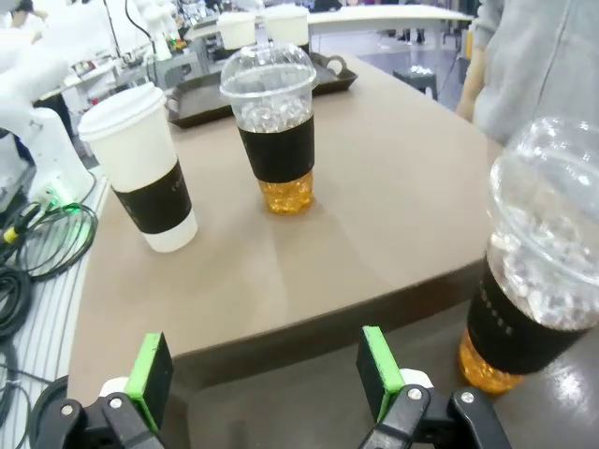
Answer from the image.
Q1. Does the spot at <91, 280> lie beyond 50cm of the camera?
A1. nope

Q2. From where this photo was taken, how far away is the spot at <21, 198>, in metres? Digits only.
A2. 0.760

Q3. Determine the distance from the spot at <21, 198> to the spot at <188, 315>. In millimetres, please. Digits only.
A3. 886

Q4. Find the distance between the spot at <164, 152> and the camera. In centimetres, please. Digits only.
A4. 29.2

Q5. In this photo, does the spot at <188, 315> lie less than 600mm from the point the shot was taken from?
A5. yep

